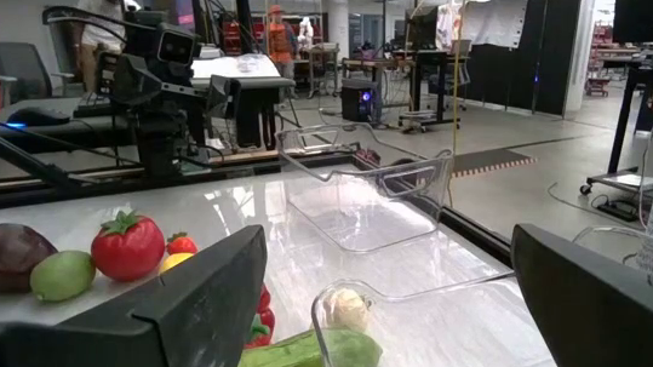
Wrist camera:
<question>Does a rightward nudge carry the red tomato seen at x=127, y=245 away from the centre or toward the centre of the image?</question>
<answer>Toward the centre.</answer>
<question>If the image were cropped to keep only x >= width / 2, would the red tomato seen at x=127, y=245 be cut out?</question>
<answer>Yes.</answer>
